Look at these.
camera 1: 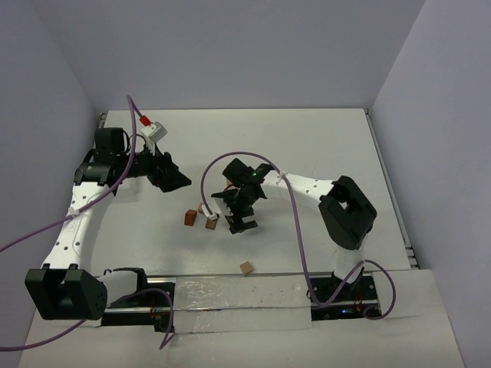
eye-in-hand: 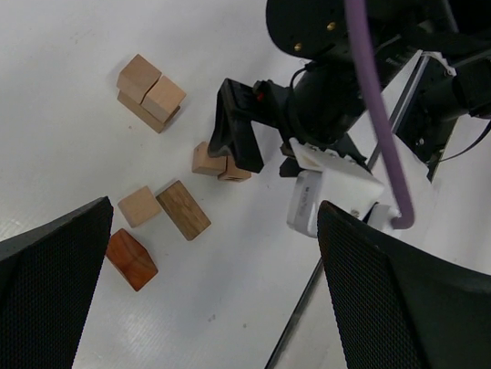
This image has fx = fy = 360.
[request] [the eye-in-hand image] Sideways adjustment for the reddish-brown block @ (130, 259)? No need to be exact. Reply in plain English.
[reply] Roughly 85 mm to the left.
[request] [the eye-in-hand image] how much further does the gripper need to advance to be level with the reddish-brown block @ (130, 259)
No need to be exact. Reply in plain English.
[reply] I'd say 62 mm.
